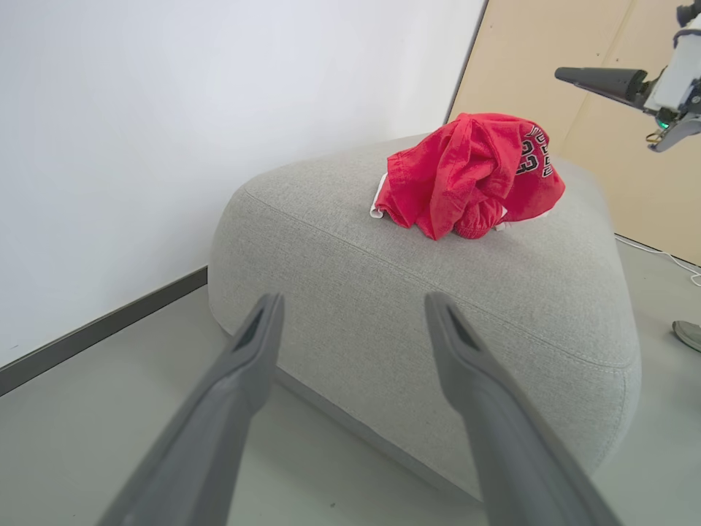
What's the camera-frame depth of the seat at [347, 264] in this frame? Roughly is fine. 40cm
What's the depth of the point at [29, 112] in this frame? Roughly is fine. 40cm
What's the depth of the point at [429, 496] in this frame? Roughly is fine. 52cm
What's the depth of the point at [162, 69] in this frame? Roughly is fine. 50cm
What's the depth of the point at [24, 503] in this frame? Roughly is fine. 42cm
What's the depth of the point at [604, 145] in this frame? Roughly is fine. 154cm
